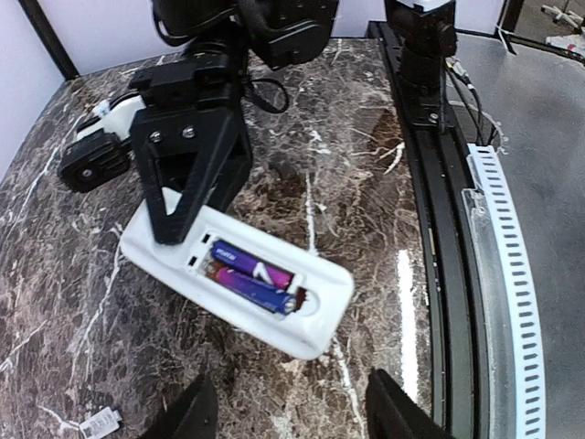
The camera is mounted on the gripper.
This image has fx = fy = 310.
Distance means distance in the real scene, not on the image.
- Straight-line distance, the spot at 308,73 to the spot at 238,369? A rough figure will do. Write numbers in words.
- Four hundred eleven millimetres
- In terms of distance to the camera, which is greater: the spot at 238,369 or the spot at 308,73?
- The spot at 308,73
- Estimate depth: the spot at 492,22. A rough figure will do. Write numbers in words.
- Four hundred sixty-three millimetres
